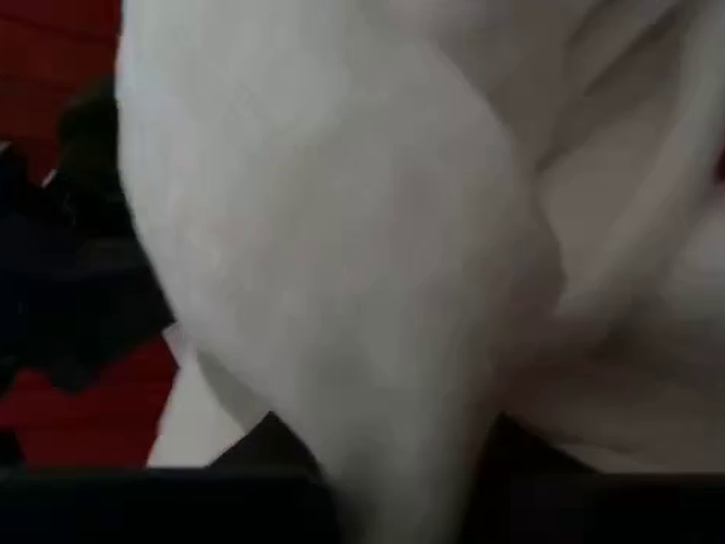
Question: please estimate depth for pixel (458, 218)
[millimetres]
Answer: ~69 millimetres.

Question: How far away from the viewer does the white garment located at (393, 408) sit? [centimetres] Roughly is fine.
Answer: ~7 centimetres.

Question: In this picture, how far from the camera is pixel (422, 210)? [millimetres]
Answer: ~69 millimetres.

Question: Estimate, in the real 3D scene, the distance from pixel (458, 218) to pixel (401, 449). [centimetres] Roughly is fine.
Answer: ~3 centimetres.

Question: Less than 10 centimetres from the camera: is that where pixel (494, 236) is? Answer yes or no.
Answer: Yes.

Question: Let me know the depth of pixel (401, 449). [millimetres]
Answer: ~68 millimetres.

